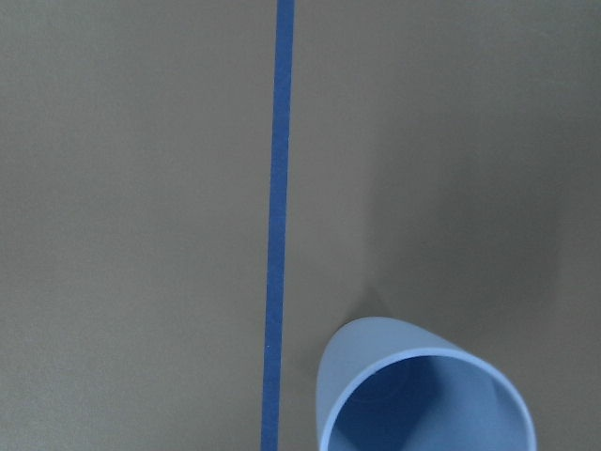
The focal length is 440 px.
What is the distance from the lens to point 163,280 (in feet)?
0.824

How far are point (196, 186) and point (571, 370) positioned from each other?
0.253 meters

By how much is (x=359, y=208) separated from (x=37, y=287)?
19.0 cm

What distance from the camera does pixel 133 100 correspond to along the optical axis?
247 millimetres

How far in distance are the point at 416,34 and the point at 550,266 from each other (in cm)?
16.0

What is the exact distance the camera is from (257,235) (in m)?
0.253

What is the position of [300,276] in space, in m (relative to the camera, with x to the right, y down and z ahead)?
(0.000, 0.028, 0.255)

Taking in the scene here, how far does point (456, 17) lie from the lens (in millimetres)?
256

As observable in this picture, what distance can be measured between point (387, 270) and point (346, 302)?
0.030 metres

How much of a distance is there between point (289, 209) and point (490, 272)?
0.126 m

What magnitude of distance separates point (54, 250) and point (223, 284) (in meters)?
0.097

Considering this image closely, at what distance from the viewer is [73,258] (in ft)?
0.814

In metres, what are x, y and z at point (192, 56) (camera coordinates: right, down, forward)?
(-0.061, -0.097, 0.247)

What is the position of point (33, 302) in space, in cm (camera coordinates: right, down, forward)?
(-15.2, 4.2, 24.8)

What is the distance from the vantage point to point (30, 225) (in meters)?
0.246

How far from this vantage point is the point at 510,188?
26.1cm

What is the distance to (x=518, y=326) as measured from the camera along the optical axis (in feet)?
0.869

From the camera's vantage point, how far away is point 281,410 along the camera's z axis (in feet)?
0.845
